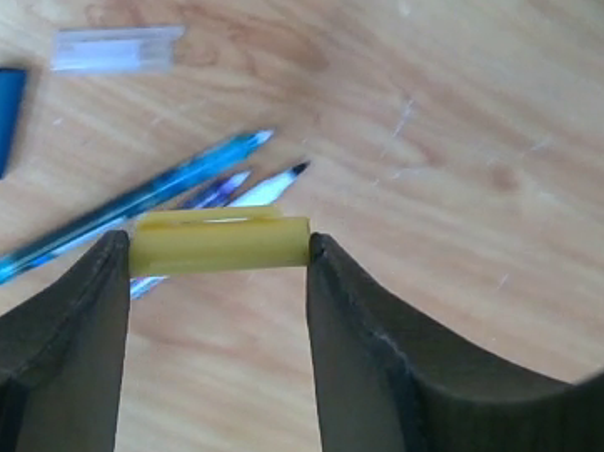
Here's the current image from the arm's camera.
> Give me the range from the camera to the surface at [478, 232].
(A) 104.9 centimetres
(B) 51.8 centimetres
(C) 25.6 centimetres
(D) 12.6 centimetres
C
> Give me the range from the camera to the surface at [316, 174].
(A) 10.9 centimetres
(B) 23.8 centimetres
B
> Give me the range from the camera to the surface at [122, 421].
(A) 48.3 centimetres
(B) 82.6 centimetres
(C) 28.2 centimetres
C
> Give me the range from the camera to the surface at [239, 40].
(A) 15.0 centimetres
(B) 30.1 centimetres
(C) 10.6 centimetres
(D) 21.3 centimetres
D
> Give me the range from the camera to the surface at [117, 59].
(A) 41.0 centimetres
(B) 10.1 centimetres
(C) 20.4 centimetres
C
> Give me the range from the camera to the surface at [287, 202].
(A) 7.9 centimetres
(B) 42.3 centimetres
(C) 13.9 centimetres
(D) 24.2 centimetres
D
